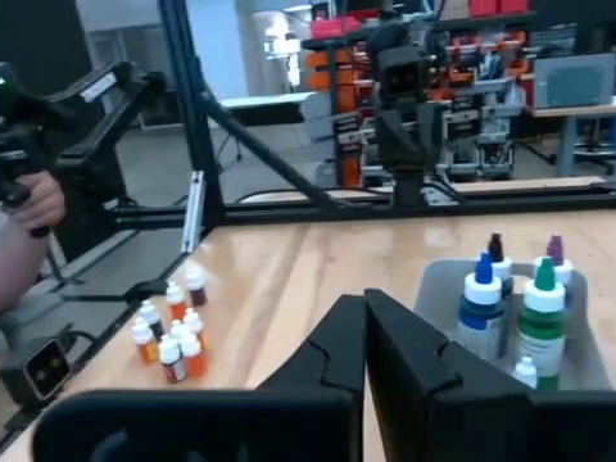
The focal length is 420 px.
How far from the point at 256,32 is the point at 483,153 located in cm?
342.5

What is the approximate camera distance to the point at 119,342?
0.479 m

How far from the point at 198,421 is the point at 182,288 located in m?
0.571

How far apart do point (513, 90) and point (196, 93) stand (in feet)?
5.990

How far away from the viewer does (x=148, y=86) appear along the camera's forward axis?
0.837 meters

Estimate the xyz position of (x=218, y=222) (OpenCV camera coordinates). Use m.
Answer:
(-0.165, -0.015, 0.782)

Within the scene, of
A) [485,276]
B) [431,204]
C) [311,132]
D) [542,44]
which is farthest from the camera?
[542,44]

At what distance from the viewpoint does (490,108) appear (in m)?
1.997

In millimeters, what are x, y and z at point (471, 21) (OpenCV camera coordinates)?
(770, -987, 1923)

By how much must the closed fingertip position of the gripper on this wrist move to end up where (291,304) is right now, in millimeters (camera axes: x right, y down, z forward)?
(-34, 71, 401)

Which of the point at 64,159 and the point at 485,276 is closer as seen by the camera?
the point at 485,276

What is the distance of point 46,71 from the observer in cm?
240.9

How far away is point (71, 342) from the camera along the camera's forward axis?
1.467 ft

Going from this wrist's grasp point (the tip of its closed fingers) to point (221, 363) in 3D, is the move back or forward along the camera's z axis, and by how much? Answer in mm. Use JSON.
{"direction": "forward", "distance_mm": 315}

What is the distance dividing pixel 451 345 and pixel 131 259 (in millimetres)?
2877

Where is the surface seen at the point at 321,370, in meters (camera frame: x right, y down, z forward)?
(0.002, 0.022, 0.064)

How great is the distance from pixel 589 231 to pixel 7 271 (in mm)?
902

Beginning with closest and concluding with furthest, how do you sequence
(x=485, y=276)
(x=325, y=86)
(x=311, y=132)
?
1. (x=485, y=276)
2. (x=325, y=86)
3. (x=311, y=132)

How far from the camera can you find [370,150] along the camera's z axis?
0.531 m

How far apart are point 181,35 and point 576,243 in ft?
2.198

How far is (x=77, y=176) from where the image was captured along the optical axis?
0.771 m

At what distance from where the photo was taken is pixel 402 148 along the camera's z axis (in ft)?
1.545

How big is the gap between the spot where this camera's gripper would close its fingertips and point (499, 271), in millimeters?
268

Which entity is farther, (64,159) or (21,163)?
(64,159)

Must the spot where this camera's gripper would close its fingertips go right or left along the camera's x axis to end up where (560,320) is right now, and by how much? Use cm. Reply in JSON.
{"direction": "right", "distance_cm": 17.5}

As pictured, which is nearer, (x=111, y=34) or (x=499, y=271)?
(x=499, y=271)

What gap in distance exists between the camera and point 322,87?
2.504 m
